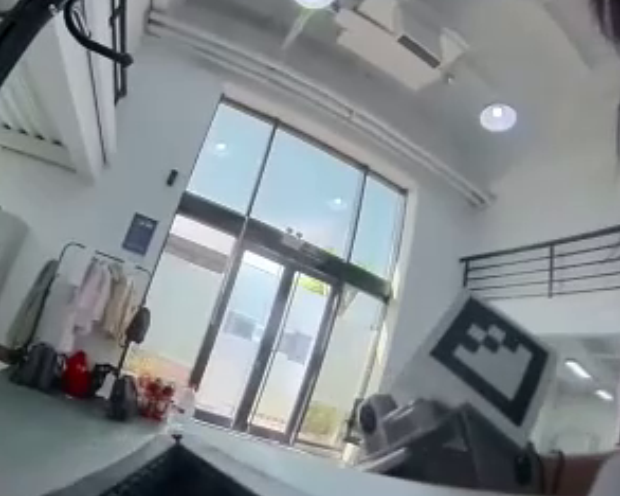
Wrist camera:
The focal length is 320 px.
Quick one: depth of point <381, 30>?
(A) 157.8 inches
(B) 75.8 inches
(A) 157.8 inches
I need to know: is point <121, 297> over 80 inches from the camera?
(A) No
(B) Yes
(B) Yes
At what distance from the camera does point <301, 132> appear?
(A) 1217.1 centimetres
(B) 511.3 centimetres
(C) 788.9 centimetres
(B) 511.3 centimetres
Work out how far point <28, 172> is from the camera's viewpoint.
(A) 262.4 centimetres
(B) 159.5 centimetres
(A) 262.4 centimetres
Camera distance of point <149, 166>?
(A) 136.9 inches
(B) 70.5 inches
(A) 136.9 inches
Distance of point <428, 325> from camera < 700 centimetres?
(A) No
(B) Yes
(B) Yes
